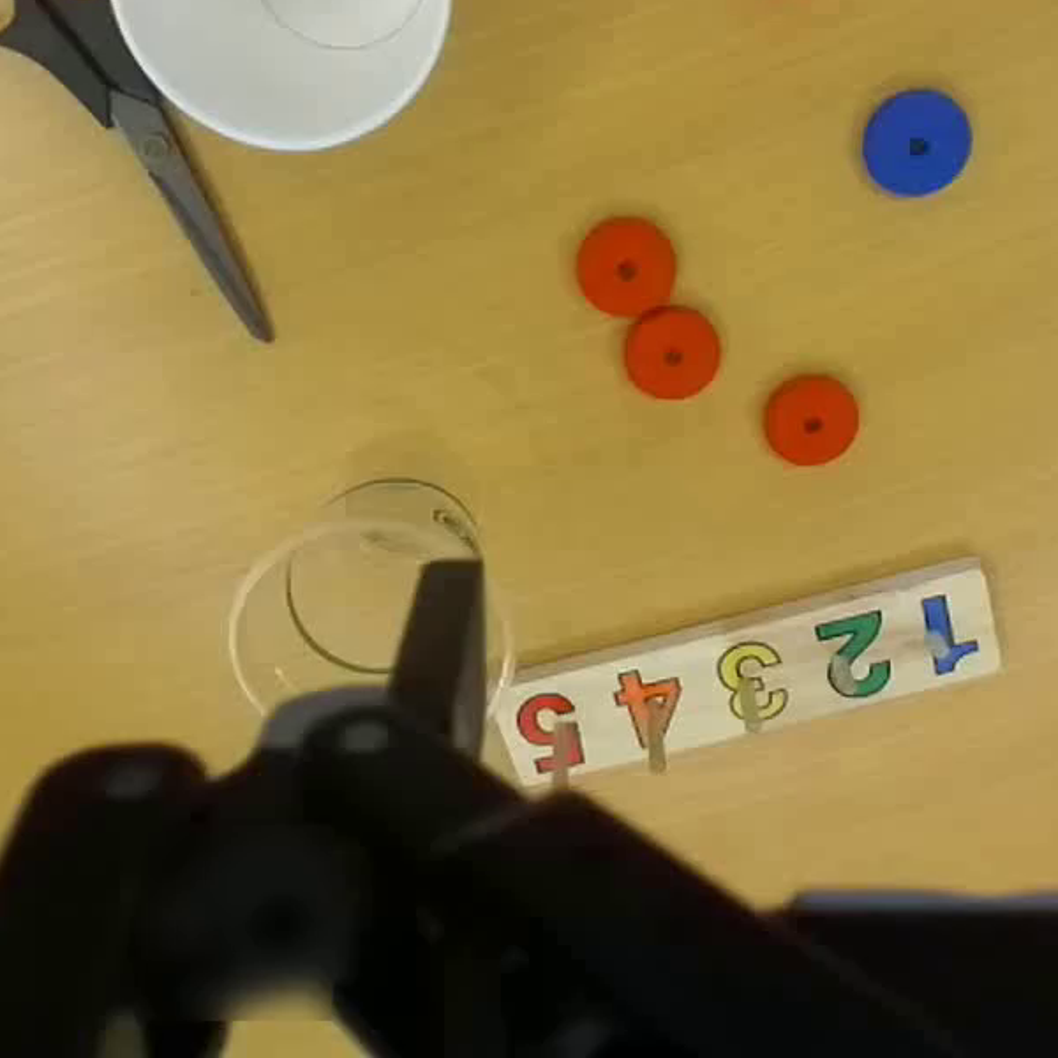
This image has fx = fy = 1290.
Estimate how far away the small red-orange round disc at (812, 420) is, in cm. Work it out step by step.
Real span ~ 3.7 cm
Endpoints: (764, 420), (857, 420)
Span in pixels = 857 - 764 = 93 px
Distance = focal length * real span / span in pixels = 1290 * 3.7 / 93 = 51.3 cm
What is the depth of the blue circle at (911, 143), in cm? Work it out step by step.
Real span ~ 3.9 cm
Endpoints: (863, 143), (972, 143)
Span in pixels = 972 - 863 = 109 px
Distance = focal length * real span / span in pixels = 1290 * 3.9 / 109 = 46.2 cm
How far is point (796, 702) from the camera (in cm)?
56.7
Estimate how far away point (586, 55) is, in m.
0.457
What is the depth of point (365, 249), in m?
0.486
